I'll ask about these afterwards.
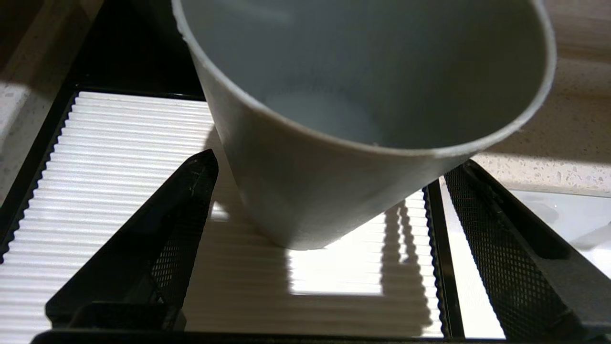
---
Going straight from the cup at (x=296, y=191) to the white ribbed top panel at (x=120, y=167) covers 0.125m.
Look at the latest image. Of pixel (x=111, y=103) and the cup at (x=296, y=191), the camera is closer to the cup at (x=296, y=191).
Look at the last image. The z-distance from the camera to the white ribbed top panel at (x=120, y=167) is 0.154m.
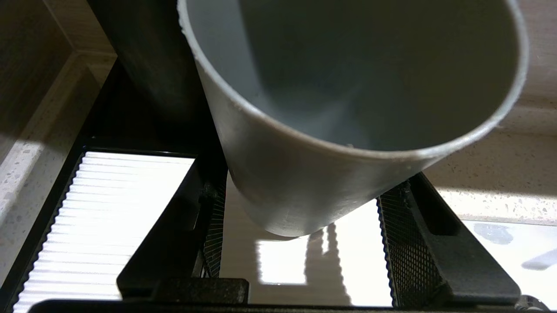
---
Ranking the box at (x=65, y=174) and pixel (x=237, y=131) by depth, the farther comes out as the box at (x=65, y=174).
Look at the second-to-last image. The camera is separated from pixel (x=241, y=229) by 0.148m.
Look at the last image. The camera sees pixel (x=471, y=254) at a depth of 0.076m.
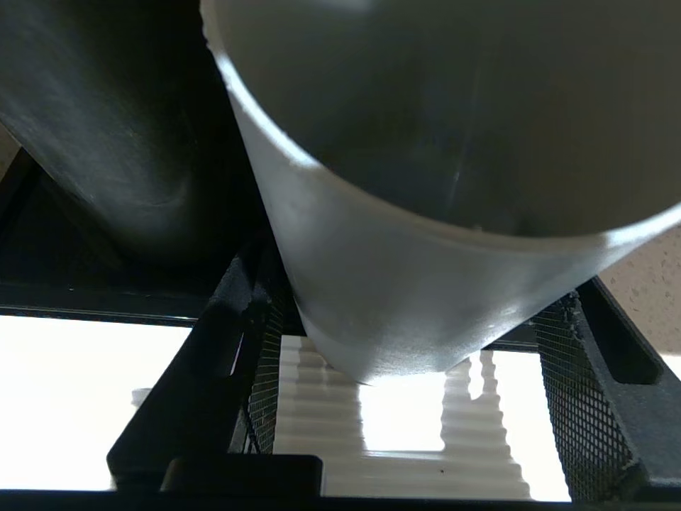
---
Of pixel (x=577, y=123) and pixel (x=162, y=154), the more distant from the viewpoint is pixel (x=162, y=154).
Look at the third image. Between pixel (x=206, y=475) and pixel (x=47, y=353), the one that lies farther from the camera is pixel (x=47, y=353).
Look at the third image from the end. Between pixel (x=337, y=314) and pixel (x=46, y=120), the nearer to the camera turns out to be pixel (x=337, y=314).
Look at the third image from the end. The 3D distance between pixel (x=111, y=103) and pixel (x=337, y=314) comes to 0.161m.
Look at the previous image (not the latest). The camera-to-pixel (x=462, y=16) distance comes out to 0.073m.
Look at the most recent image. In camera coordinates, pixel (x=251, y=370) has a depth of 0.087m.
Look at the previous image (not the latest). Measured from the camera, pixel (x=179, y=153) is 0.191m away.
